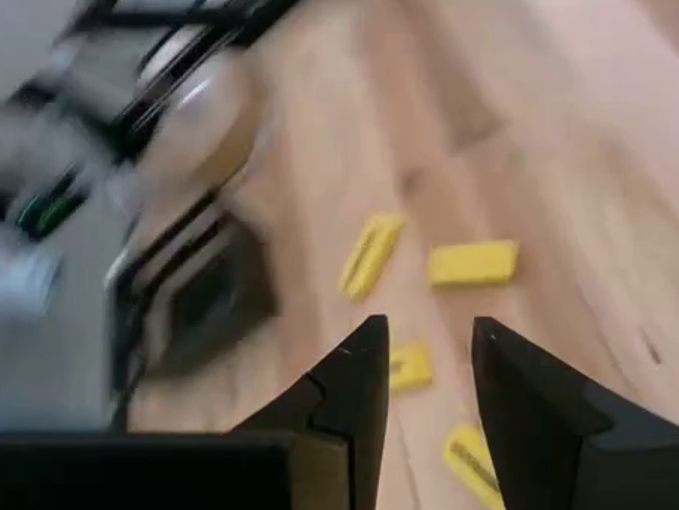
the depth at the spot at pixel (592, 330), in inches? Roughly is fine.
The spot at pixel (592, 330) sits about 9 inches away.

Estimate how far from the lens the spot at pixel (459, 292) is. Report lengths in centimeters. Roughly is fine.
28 centimeters from the camera.

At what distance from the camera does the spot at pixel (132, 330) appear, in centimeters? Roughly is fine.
The depth is 43 centimeters.

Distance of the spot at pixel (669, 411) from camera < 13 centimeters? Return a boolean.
False

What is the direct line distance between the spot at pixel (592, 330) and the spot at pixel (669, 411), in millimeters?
46 millimeters

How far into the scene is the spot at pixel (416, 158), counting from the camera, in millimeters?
332 millimeters.

